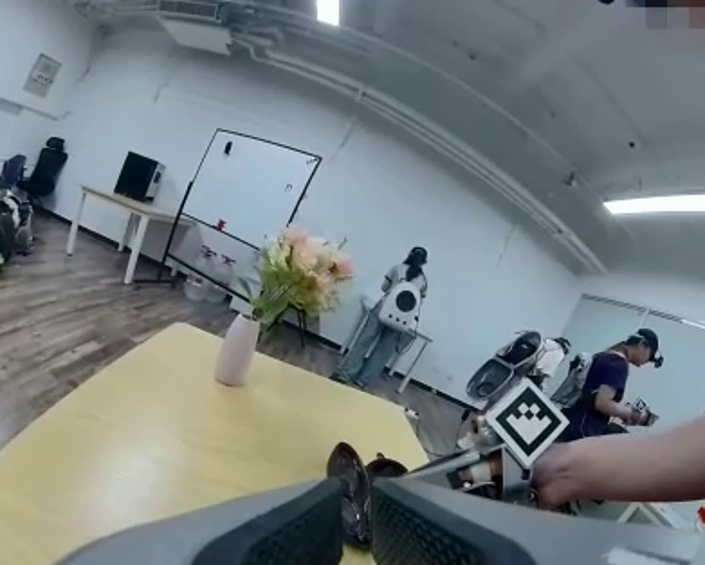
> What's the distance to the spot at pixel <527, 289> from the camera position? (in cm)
384.2 cm.
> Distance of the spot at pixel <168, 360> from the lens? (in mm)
431 mm.
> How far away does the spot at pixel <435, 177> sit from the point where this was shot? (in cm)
373.0 cm.
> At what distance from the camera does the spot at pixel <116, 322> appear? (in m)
1.804 m.
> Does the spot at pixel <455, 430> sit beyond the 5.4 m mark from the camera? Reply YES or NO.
NO.
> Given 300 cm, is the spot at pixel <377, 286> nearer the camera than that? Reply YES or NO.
NO.
